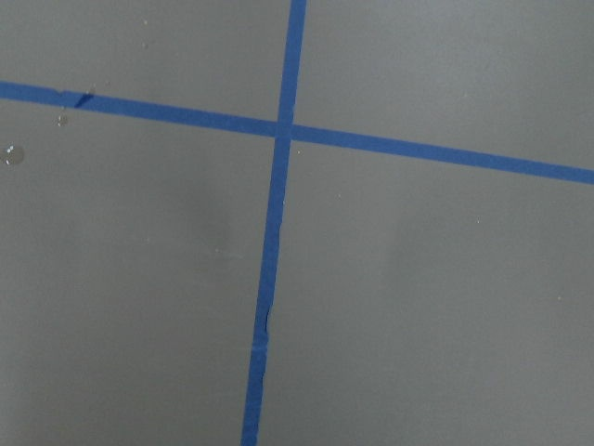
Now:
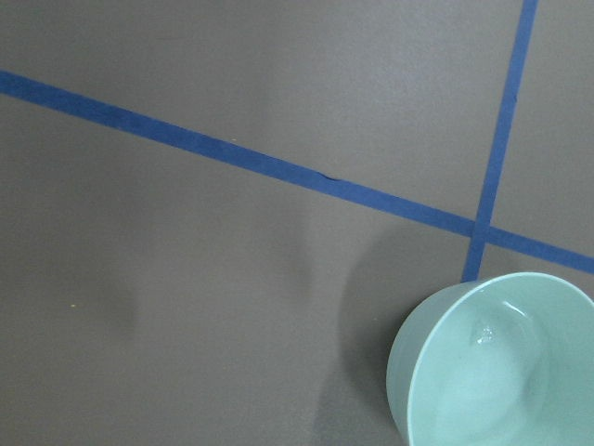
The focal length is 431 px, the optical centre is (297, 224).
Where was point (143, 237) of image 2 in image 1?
[586, 248]
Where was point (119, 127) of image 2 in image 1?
[563, 178]
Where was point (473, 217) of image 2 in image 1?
out of view
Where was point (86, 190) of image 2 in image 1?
[552, 223]
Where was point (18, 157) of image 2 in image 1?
[512, 208]
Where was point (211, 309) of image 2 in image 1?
out of view
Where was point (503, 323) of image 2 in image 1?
out of view
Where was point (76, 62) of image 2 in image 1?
[535, 140]
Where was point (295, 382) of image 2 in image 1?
out of view
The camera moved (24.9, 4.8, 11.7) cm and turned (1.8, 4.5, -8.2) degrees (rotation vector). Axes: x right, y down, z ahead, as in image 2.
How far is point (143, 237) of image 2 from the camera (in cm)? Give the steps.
Same point in image 1: (586, 248)
Lens distortion: small
Without the rotation = (586, 248) rotated by (-1.8, -4.5, 8.2) degrees = (533, 297)
Shift in x = 533 − 143 = 390 px
Pixels from centre = 533 − 297 = 236 px
Depth = (focal length × move right − pixels from centre × move ahead) / shift = (431 × 24.9 − 236 × 11.7) / 390 = (10731.9 − 2761.2) / 390 = 7970.7 / 390 = 20.4 cm
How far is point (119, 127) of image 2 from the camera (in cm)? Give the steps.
Same point in image 1: (563, 178)
Lens distortion: small
Without the rotation = (563, 178) rotated by (-1.8, -4.5, 8.2) degrees = (521, 228)
Shift in x = 521 − 119 = 402 px
Pixels from centre = 521 − 297 = 224 px
Depth = (focal length × move right − pixels from centre × move ahead) / shift = (431 × 24.9 − 224 × 11.7) / 402 = (10731.9 − 2620.8) / 402 = 8111.1 / 402 = 20.2 cm
